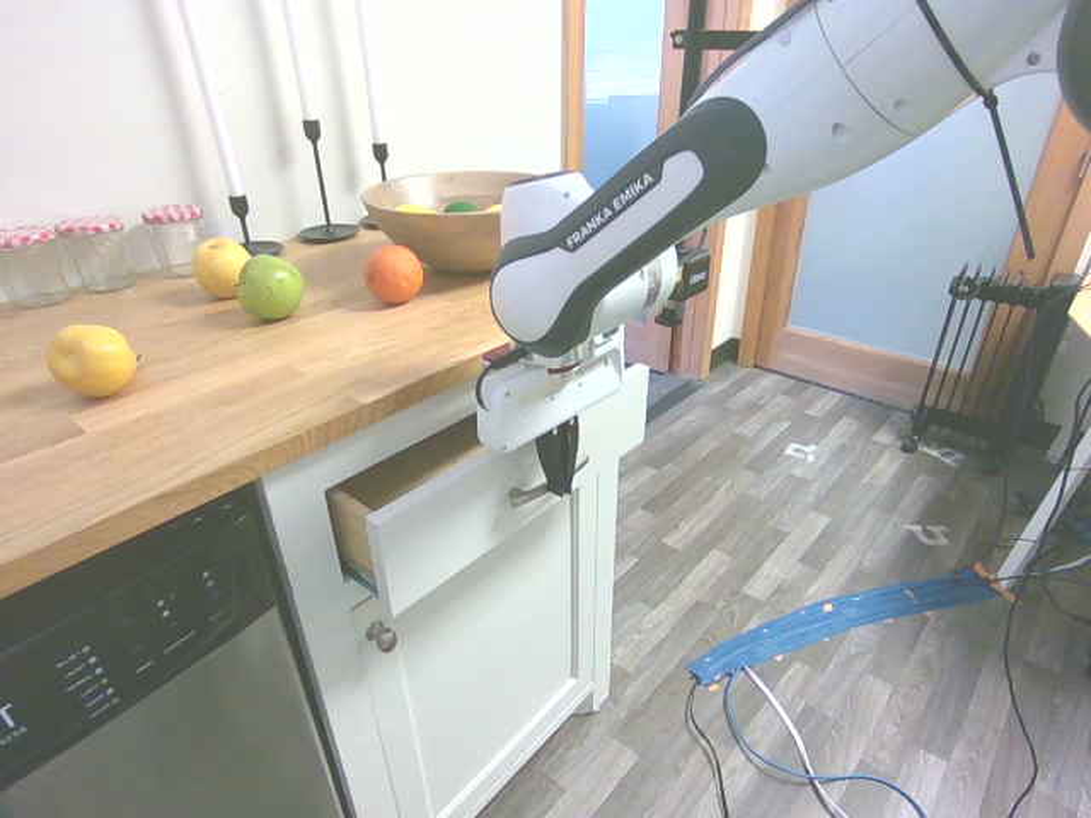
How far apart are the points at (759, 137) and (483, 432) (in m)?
0.38
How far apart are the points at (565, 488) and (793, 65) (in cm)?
49.0
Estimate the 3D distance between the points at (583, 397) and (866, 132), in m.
0.40
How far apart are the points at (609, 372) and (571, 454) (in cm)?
10.1
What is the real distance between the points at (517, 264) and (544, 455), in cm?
28.3
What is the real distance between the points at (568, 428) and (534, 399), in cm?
7.7
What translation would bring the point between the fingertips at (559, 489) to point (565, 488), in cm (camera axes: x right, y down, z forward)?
0.6, -0.3, -1.2
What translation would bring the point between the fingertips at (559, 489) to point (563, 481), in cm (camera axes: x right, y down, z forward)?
0.3, -1.2, -1.8
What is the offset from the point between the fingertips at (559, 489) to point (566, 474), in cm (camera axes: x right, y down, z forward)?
0.7, -1.9, -1.6
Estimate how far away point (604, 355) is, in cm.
73.7
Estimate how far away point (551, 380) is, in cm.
68.7
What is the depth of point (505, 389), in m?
0.64
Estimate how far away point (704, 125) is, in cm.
40.1
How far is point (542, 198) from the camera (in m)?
0.59
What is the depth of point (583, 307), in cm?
49.3
